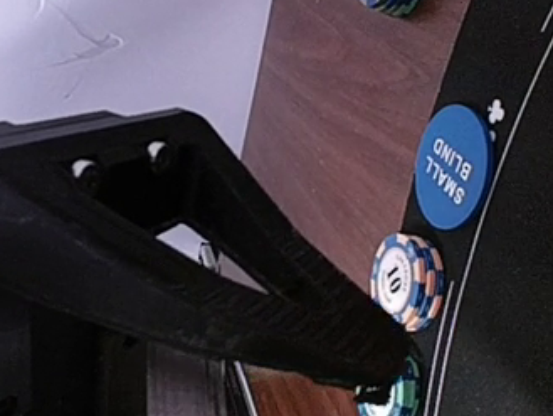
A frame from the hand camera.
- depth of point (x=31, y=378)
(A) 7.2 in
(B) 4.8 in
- B
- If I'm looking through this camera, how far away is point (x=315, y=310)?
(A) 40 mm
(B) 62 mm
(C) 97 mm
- C
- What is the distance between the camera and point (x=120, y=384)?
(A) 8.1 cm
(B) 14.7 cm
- B
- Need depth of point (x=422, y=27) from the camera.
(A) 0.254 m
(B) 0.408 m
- A
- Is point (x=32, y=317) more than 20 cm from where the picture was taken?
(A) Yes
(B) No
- B
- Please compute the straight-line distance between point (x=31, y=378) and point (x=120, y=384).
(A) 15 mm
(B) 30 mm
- B
